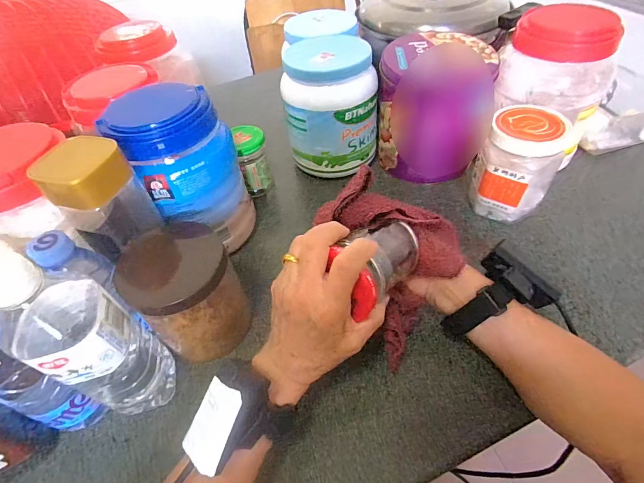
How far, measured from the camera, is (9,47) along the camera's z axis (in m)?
0.62

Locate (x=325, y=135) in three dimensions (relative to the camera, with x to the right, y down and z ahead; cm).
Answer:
(0.5, -15.0, 50.5)

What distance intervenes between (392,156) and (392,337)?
0.31 metres

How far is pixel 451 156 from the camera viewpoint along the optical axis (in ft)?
1.72

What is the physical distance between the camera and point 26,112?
2.161 ft

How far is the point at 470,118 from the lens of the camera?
49.0 centimetres

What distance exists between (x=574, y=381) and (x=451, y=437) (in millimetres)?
115

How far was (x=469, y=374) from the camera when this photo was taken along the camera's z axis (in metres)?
0.36

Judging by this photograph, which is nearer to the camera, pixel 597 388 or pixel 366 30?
pixel 597 388

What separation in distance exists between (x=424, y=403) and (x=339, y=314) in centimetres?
15.6

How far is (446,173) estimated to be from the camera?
53.9 cm

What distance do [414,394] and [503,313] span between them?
0.381 feet

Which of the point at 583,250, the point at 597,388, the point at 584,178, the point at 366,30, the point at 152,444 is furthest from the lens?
the point at 366,30

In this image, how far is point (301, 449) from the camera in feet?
1.07

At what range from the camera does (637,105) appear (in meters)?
0.57

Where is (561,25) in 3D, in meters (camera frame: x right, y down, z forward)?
(0.285, -0.258, 0.426)

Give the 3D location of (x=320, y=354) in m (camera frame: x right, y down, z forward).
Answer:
(-0.001, 0.086, 0.272)

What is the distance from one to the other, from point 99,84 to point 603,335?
66.1 cm

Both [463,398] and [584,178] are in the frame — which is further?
[584,178]

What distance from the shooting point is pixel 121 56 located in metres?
0.55

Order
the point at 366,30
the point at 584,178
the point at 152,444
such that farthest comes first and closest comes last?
1. the point at 366,30
2. the point at 584,178
3. the point at 152,444

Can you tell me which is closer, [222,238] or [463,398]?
[463,398]

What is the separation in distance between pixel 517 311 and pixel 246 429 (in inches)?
9.82
